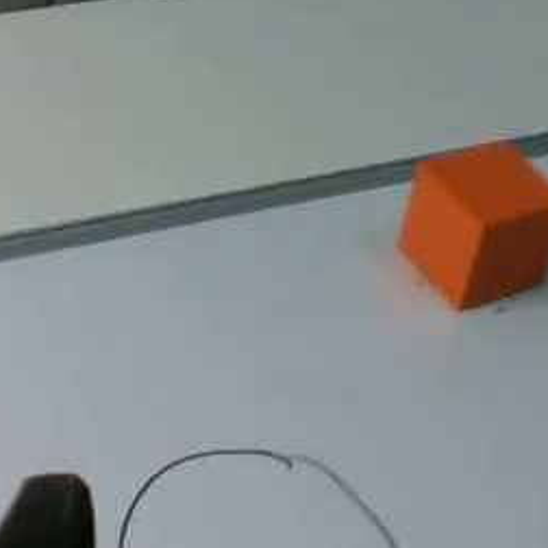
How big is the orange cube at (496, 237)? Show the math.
True size ≈ 7.9 cm
Edges: (421, 163), (540, 281)
Size in pixels = √((540 - 421)² + (281 - 163)²) = 168 px
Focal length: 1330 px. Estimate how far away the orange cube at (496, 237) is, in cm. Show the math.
Distance = focal length × true size / size in pixels = 1330 × 7.9 / 168 = 62.5 cm
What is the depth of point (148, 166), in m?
0.67
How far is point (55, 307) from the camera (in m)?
0.58
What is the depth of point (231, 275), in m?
0.61
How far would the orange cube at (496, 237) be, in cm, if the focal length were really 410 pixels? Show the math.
Distance = focal length × true size / size in pixels = 410 × 7.9 / 168 = 19.3 cm
